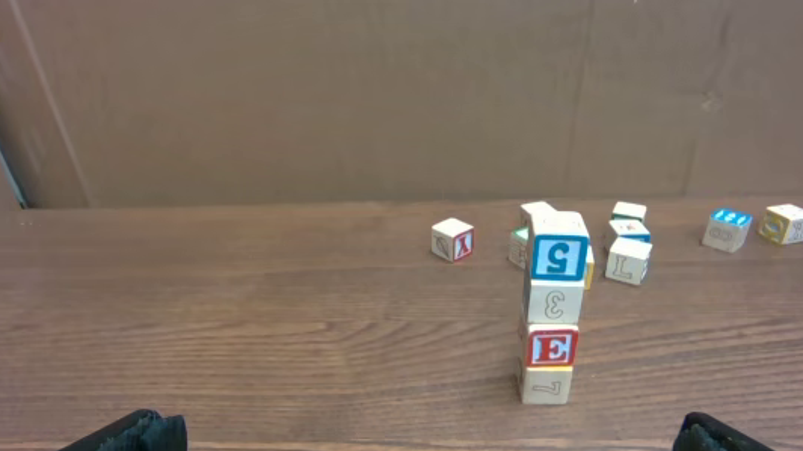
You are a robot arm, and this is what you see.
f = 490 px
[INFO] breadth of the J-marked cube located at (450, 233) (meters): 0.04
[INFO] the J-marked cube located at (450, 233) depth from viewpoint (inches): 19
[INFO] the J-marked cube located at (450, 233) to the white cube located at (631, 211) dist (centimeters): 19
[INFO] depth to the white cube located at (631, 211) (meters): 0.50
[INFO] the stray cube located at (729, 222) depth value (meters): 0.47
